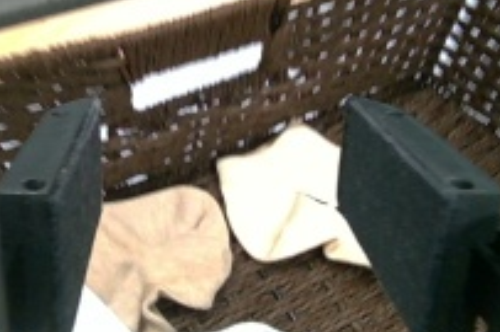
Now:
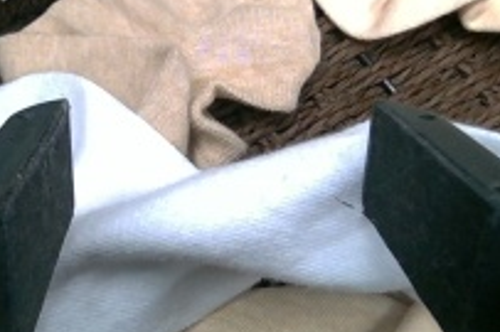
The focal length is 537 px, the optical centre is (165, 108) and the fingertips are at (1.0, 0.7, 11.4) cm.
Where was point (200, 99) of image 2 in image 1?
[148, 298]
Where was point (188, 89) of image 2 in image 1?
[141, 291]
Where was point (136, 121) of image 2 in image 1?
[108, 312]
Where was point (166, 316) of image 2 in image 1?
out of view
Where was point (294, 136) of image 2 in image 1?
[211, 325]
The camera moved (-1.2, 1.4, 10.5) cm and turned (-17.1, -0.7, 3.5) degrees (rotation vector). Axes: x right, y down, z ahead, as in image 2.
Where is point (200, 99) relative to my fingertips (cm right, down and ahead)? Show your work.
In image 1: (148, 298)
Lens distortion: small
With the camera's turn undone = (148, 298) rotated by (17.1, 0.7, -3.5) degrees = (162, 131)
Disparity in x = 162 - 200 = -38 px
Pixels from centre = 162 - 165 = -3 px
Depth = (focal length * move right - pixels from centre * move ahead) / disparity = (537 * (-1.2) - (-3) * 10.5) / (-38) = (-644.4 - (-31.5)) / (-38) = -612.9 / (-38) = 16.1 cm
Right of the camera = (x - centre x) * depth / focal length = (200 - 165) * 16.1 / 537 = 1.0 cm
Down from the camera = (y - centre y) * depth / focal length = (99 - 108) * 16.1 / 537 = -0.3 cm
From the fingertips = (right, down, depth) - fingertips = (1.0, -0.3, 16.1) - (1.0, 0.7, 11.4) = (0.0, -1.0, 4.7) cm
Between the fingers? no
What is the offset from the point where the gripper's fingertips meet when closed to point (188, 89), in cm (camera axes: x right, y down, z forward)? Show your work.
In image 1: (141, 291)
Lens distortion: small
With the camera's turn undone = (141, 291) rotated by (17.1, 0.7, -3.5) degrees = (155, 125)
Disparity in y = 125 - 89 = 36 px
Pixels from centre = 125 - 108 = 17 px
Depth = (focal length * move down - pixels from centre * move ahead) / disparity = (537 * 1.4 - 17 * 10.5) / 36 = (751.8 - 178.5) / 36 = 573.3 / 36 = 15.9 cm
Right of the camera = (x - centre x) * depth / focal length = (188 - 165) * 15.9 / 537 = 0.7 cm
Down from the camera = (y - centre y) * depth / focal length = (89 - 108) * 15.9 / 537 = -0.6 cm
From the fingertips = (right, down, depth) - fingertips = (0.7, -0.6, 15.9) - (1.0, 0.7, 11.4) = (-0.3, -1.3, 4.5) cm
Between the fingers? no
